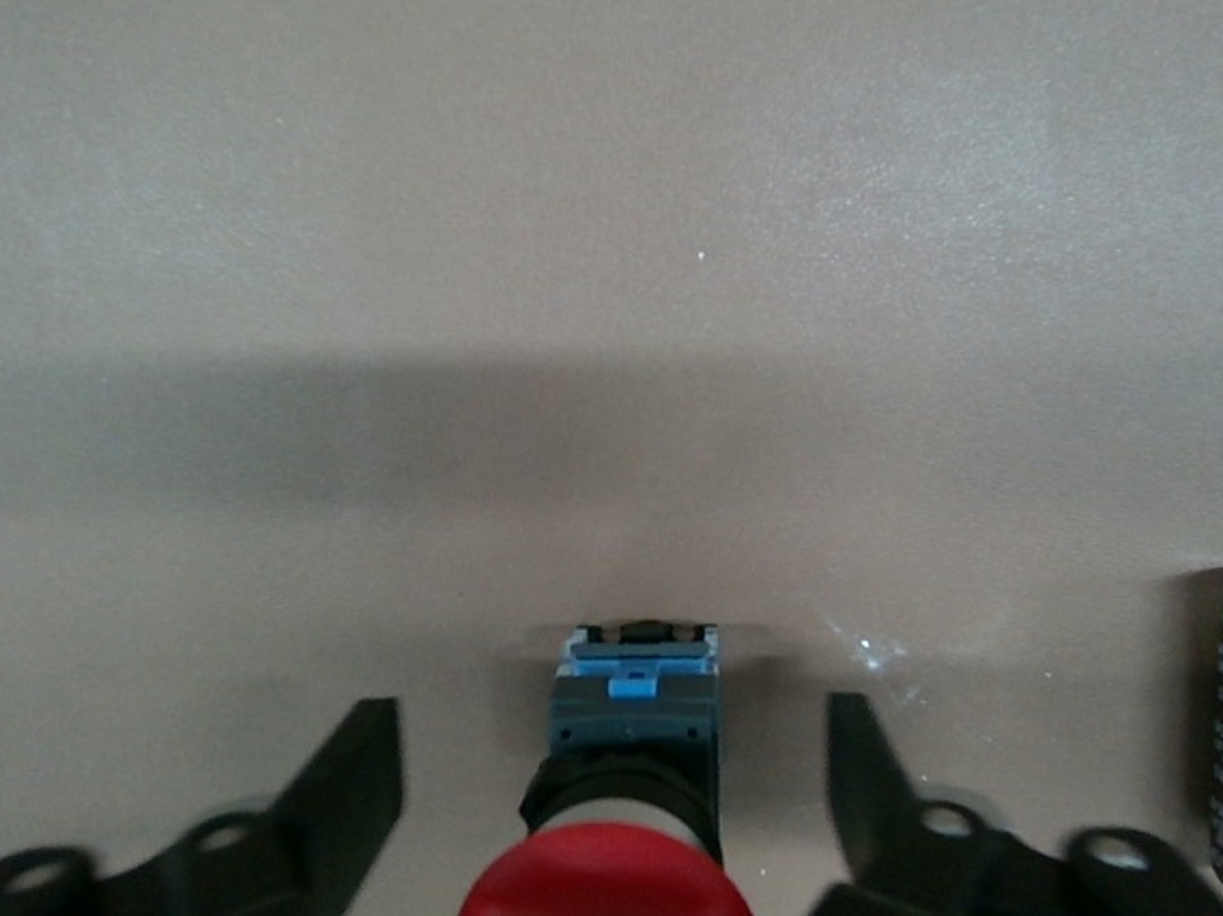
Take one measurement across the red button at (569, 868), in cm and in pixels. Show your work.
Physical span ≈ 3.1 cm
Edges: (486, 868), (723, 868)
Span in the image = 723 − 486 = 237 px
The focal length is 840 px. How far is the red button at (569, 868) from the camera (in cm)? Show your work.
Distance from the camera = focal length × physical span / span in the image = 840 × 3.1 / 237 = 11.0 cm
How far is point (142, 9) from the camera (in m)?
0.169
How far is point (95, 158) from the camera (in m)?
0.173
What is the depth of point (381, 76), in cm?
16.9
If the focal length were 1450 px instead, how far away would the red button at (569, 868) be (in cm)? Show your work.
Distance from the camera = focal length × physical span / span in the image = 1450 × 3.1 / 237 = 19.0 cm
